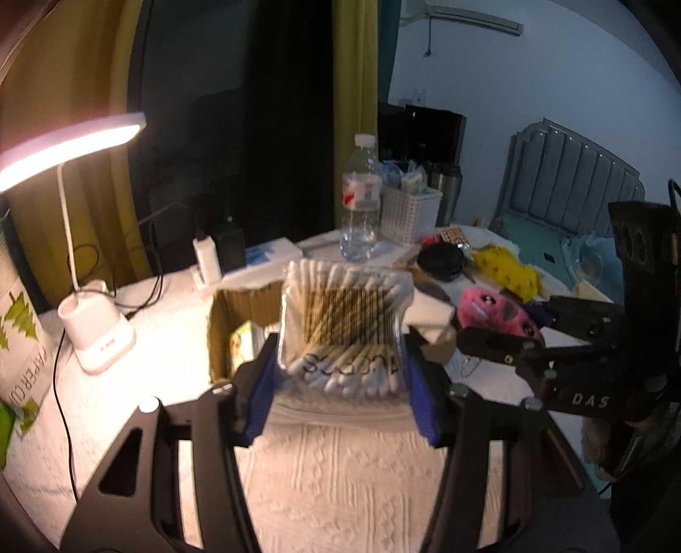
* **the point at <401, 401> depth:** 0.100 m
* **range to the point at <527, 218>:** 1.694 m
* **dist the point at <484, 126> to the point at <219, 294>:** 2.191 m
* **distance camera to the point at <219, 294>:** 0.274 m
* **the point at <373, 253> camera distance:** 0.509 m
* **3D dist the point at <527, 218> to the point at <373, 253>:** 1.947 m
